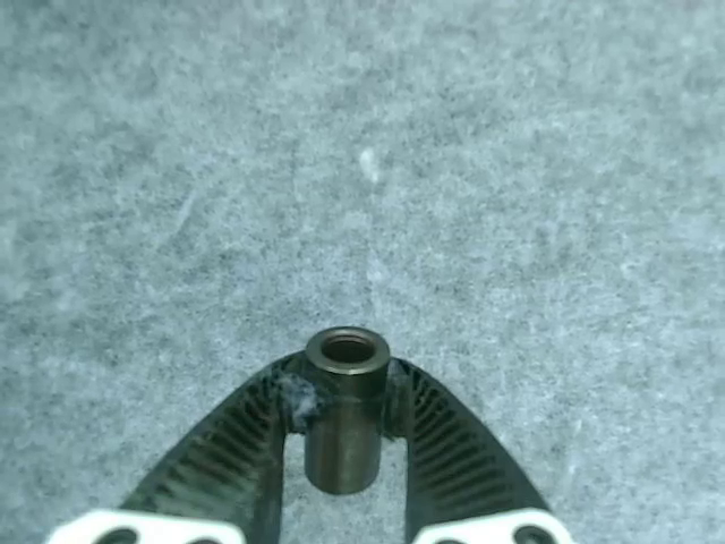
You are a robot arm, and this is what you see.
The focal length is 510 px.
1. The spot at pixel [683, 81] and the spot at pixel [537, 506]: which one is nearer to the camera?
the spot at pixel [537, 506]
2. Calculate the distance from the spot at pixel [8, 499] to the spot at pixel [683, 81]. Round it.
0.23 metres
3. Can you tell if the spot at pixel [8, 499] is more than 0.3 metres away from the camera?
no
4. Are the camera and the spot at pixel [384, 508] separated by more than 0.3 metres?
no
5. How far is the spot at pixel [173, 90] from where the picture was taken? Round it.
0.14 metres
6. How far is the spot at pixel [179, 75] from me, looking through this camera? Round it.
0.14 metres
